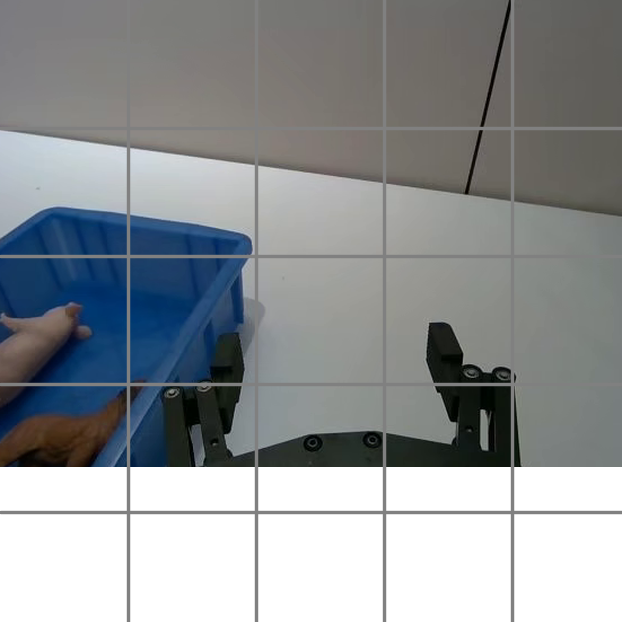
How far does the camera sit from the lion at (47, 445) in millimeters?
243 millimeters
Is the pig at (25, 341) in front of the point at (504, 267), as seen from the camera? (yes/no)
yes
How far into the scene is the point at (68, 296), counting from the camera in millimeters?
379 millimeters
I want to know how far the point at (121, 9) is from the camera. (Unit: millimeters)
548 millimeters
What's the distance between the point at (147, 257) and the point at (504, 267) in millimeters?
330 millimeters
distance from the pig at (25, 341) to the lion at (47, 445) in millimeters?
91 millimeters
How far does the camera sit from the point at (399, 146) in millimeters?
551 millimeters
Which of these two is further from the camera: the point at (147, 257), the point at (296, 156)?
the point at (296, 156)
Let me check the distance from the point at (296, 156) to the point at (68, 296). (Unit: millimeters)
328 millimeters
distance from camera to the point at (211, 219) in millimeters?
495 millimeters
